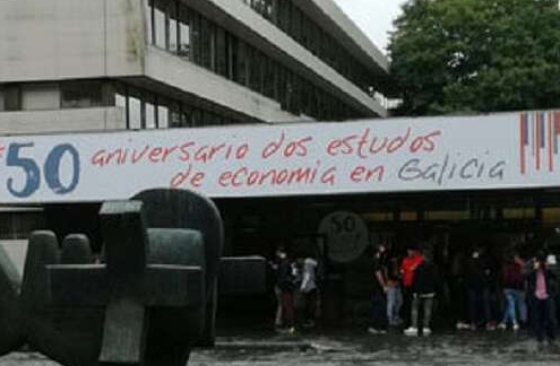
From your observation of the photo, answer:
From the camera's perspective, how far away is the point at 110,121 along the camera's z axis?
37.1 m

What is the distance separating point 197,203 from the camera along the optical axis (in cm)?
1063

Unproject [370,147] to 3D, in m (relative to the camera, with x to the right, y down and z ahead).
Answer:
(1.75, -0.69, 25.05)

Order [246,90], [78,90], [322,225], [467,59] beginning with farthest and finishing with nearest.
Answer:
[467,59] → [246,90] → [78,90] → [322,225]

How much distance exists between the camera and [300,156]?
25.4 meters

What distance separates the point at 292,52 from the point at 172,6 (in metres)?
15.0

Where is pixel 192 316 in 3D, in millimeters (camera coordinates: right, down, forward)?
(-691, 1064, 10292)

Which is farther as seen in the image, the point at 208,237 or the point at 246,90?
the point at 246,90

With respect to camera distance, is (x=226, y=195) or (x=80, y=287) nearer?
(x=80, y=287)

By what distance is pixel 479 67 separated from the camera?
62.2 metres

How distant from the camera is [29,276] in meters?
11.1

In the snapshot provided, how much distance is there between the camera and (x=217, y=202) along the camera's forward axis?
95.0ft

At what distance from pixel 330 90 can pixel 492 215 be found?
39.2m

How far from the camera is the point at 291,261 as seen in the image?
92.3 ft

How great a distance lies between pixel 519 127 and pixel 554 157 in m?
0.86

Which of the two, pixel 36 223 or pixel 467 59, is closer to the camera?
pixel 36 223

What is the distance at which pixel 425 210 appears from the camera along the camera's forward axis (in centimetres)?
3028

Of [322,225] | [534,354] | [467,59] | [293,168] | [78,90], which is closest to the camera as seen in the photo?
[534,354]

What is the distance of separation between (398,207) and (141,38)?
10.4m

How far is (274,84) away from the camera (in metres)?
56.4

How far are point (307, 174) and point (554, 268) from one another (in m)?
5.14

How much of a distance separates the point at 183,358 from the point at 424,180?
47.9 ft

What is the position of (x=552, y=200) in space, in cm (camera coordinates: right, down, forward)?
(620, 40, 2945)
